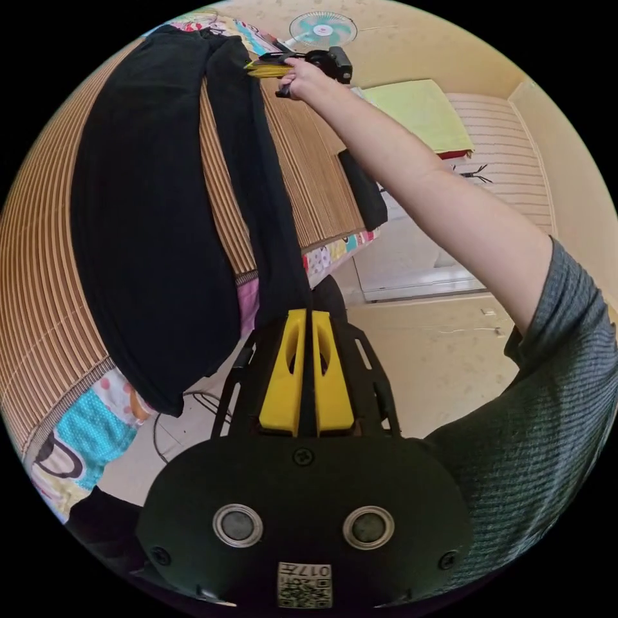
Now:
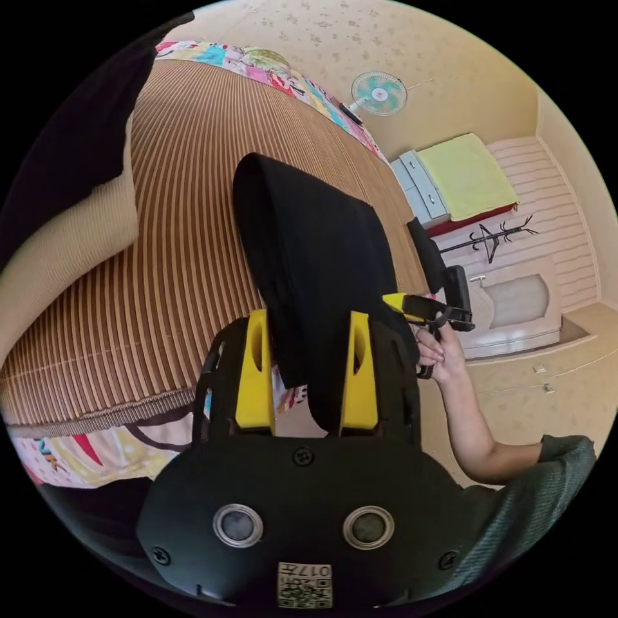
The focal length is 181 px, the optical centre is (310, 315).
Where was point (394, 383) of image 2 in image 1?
on the gripper
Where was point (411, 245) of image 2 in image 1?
[341, 178]
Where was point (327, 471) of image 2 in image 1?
on the gripper
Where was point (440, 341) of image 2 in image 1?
moved
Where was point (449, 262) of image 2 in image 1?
[391, 201]
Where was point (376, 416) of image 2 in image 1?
on the gripper
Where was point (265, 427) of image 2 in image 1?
on the gripper
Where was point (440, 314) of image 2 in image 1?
moved
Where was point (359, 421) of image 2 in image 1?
on the gripper
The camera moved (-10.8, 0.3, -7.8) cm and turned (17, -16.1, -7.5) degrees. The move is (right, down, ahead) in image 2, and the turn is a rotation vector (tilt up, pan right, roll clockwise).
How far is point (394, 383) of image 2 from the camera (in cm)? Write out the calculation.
Same point in image 1: it moves with the camera, so can't triangulate
Depth by eye ≈ 7.4 cm
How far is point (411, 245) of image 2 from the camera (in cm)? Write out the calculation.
Same point in image 1: (341, 178)
Lens distortion: too large to triangulate
Depth by eye ≈ 70.5 cm
